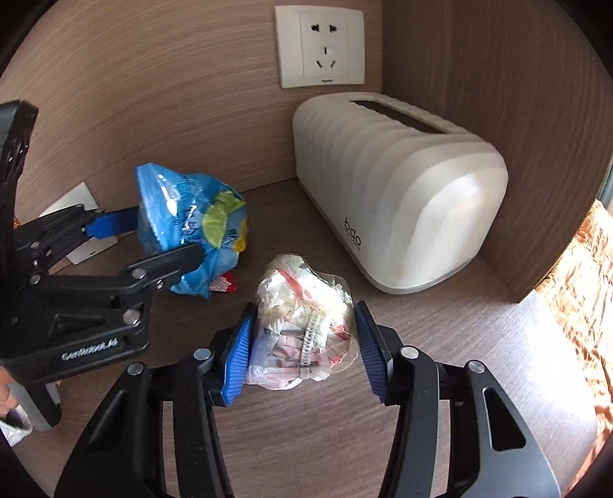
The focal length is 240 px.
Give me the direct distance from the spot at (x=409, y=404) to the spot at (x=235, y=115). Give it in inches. 8.8
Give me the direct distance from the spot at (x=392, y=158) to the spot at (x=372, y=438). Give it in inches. 5.5
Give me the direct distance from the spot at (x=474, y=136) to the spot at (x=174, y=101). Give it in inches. 8.9
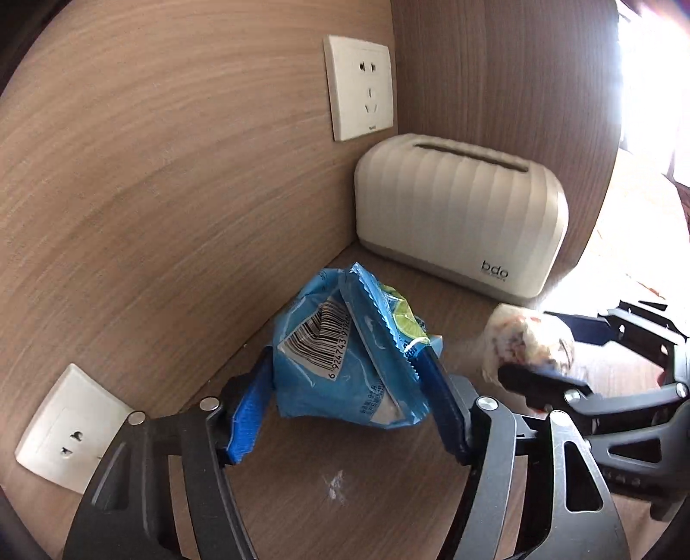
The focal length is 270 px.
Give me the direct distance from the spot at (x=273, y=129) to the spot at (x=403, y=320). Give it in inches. 4.8
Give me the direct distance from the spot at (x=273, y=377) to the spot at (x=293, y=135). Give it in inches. 5.3
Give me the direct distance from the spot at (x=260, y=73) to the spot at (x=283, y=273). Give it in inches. 5.2
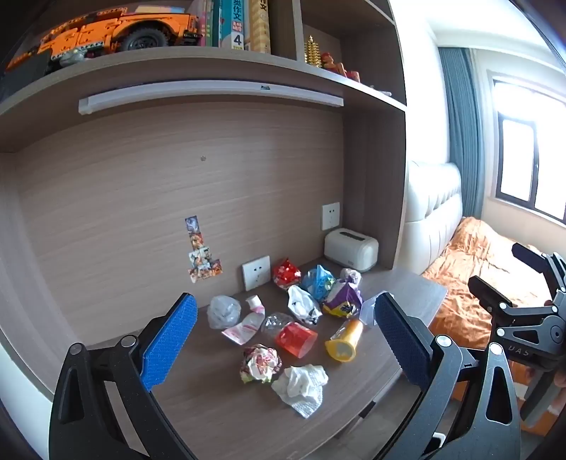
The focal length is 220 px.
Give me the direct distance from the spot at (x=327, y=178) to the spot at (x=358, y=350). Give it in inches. 19.8
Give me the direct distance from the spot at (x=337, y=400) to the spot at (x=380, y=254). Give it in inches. 19.8
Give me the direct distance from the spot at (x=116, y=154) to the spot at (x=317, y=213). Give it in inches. 22.7
